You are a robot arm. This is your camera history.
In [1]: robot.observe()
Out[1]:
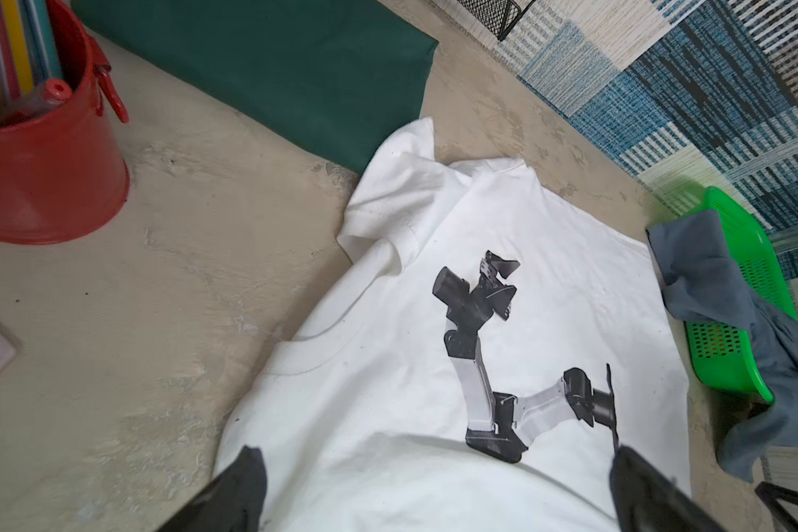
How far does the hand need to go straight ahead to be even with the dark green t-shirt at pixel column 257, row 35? Around 33.0cm
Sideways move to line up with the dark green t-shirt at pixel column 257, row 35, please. 16.6cm left
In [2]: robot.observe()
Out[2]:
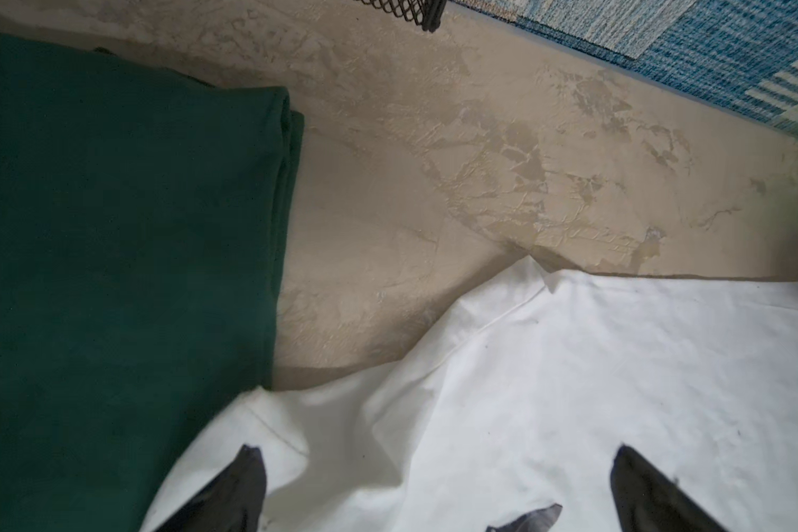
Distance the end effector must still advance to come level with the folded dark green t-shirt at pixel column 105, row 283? Around 8.2cm
